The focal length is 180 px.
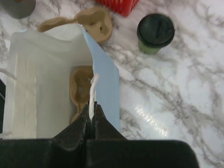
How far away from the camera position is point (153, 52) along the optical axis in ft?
1.625

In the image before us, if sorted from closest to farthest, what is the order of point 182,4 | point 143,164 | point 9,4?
point 143,164 < point 9,4 < point 182,4

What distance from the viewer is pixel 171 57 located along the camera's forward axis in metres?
0.536

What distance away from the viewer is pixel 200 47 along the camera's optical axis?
1.764 feet

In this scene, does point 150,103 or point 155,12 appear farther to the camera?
point 155,12

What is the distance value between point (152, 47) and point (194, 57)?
18.1 centimetres

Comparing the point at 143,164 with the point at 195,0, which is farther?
the point at 195,0

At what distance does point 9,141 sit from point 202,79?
1.855 feet

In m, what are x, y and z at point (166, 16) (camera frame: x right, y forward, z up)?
(0.129, 0.427, 0.161)

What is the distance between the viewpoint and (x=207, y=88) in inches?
20.42

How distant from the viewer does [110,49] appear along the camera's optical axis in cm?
54.4

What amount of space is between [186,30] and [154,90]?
0.209 m

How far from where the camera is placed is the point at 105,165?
31 mm

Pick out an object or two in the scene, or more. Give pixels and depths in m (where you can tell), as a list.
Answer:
- brown moulded-pulp cup carrier (79, 85)
- takeout coffee (155, 34): 0.426 m
- paper bag (50, 65)

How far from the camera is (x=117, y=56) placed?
0.540 meters

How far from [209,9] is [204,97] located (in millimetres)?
272

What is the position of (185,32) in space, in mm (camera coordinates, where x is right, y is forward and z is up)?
(222, 546, 157)

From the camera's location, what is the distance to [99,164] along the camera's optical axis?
31 mm
